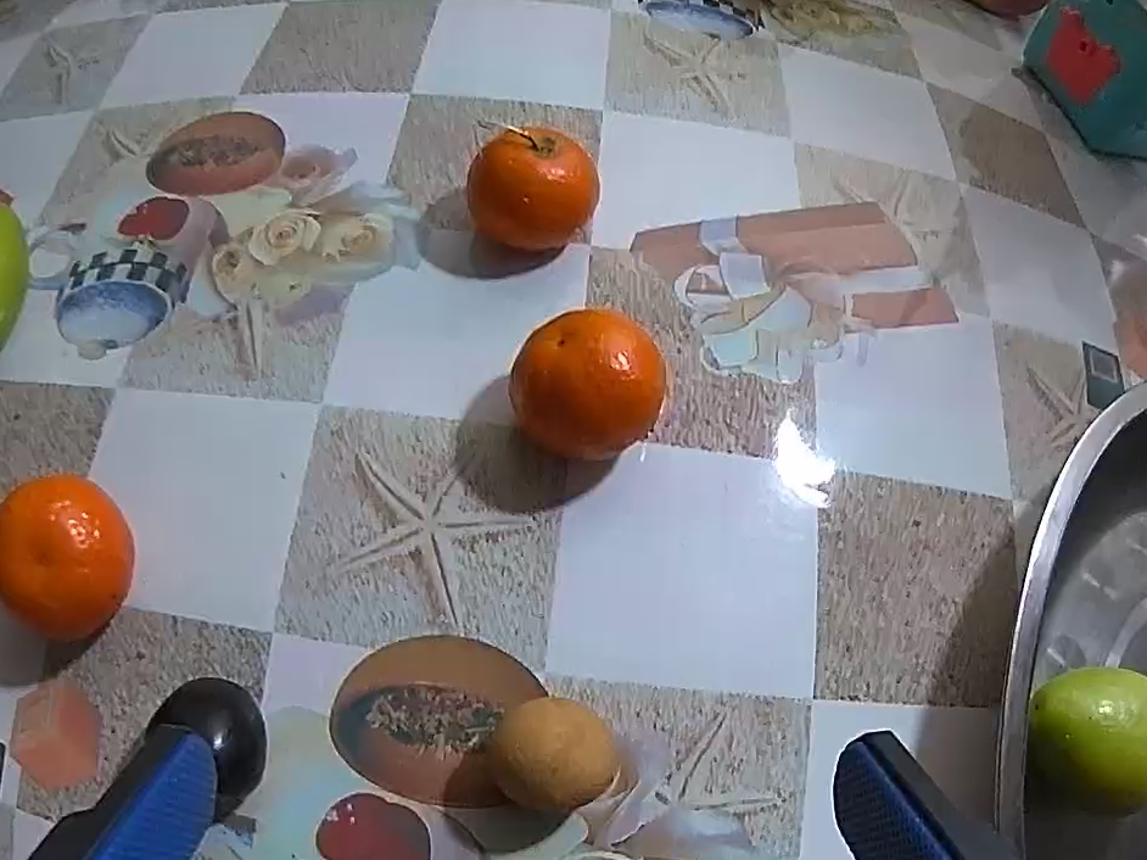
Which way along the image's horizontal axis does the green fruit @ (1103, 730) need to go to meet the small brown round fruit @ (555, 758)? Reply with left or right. left
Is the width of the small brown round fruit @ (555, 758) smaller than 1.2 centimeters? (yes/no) no
